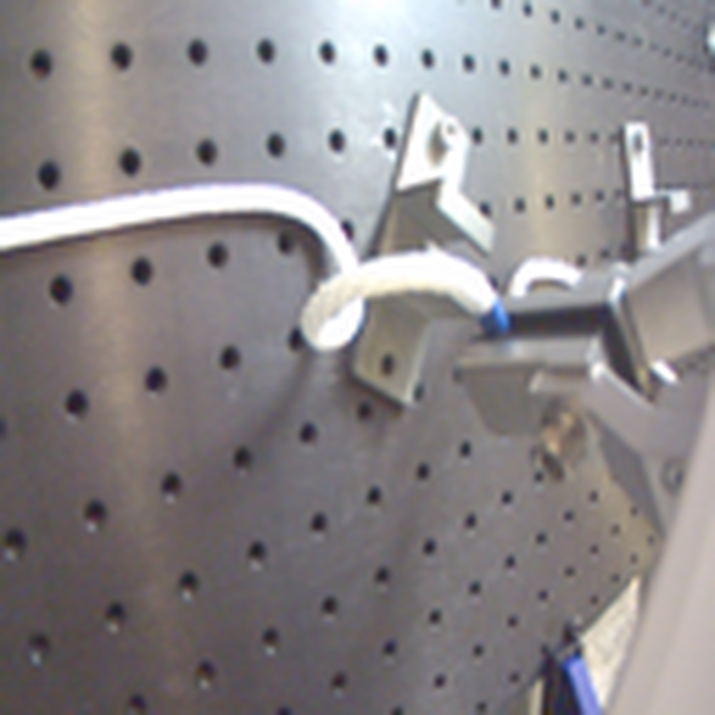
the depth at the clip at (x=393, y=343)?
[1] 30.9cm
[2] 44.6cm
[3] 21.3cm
3
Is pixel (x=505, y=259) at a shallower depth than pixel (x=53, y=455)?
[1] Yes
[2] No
2
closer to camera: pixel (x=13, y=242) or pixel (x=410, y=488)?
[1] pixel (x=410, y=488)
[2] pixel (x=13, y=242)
2
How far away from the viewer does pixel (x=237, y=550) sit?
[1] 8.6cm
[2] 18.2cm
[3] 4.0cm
2
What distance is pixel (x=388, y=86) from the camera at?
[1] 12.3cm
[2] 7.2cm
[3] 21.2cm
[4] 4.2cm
3
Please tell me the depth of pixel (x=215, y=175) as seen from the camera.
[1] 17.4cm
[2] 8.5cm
1
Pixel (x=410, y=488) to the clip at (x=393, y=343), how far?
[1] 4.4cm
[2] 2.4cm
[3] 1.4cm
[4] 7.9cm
1
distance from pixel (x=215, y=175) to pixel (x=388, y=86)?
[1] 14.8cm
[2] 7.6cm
2
